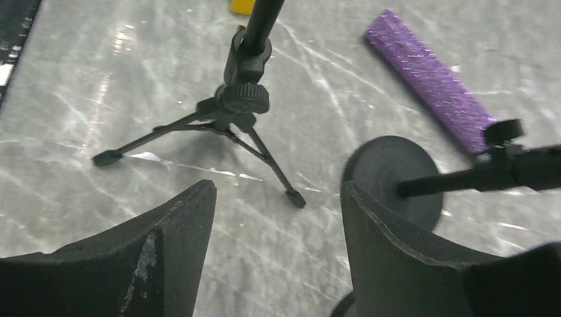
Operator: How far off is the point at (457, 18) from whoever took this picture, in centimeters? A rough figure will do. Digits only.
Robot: 42
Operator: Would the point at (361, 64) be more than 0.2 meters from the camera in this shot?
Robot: yes
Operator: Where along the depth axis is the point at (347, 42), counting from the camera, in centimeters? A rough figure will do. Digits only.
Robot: 36
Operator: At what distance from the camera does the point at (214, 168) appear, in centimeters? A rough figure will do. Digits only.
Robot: 30
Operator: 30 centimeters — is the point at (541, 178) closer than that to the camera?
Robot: yes
